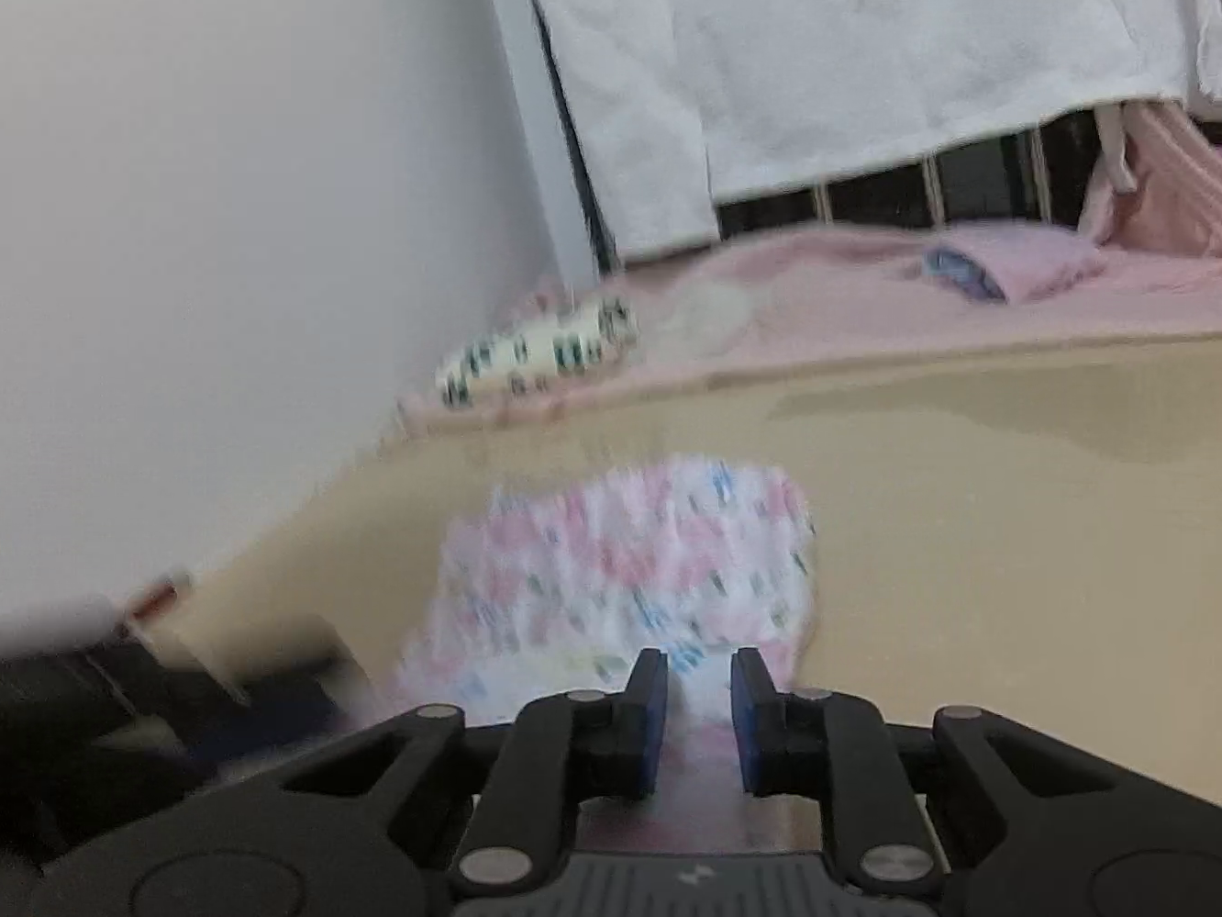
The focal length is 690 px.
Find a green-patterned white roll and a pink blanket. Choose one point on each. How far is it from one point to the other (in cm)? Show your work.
Green-patterned white roll: at (538, 352), depth ≈ 53.3 cm
Pink blanket: at (886, 293), depth ≈ 57.0 cm
Difference across the image ≈ 30.1 cm
Depth difference = 57.0 - 53.3 = 3.7 cm
Total distance = sqrt(difference across the image^2 + depth difference^2) = sqrt(30.1^2 + 3.7^2) = 30.3 cm
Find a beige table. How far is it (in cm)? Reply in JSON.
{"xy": [1116, 541], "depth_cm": 22.0}
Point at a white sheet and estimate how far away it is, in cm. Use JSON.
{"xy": [840, 17], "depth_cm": 57.8}
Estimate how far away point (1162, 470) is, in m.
0.253
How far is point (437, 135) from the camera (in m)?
0.689
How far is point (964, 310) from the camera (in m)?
0.527
